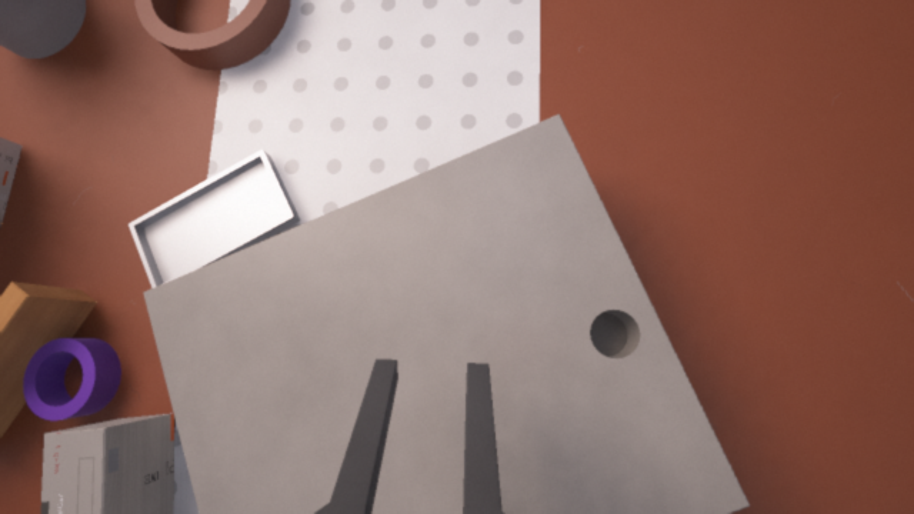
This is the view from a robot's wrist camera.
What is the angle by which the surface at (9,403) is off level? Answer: 90 degrees
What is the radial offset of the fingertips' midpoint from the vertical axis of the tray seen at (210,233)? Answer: 0.182 m
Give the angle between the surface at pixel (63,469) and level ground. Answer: 0 degrees
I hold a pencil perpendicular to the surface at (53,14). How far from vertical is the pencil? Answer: 89 degrees
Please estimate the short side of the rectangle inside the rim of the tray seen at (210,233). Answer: 0.045 m
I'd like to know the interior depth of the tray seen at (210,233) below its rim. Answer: 0.008 m
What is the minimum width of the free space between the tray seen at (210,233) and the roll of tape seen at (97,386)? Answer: 0.048 m
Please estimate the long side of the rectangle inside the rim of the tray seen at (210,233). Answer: 0.094 m
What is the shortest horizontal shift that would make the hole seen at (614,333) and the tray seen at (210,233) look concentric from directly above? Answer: 0.242 m
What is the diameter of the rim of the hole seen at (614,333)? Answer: 0.021 m
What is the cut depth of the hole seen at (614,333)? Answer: 0.024 m
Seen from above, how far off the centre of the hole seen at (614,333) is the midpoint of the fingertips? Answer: 0.072 m
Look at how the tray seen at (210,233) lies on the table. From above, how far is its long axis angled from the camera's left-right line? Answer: 28 degrees
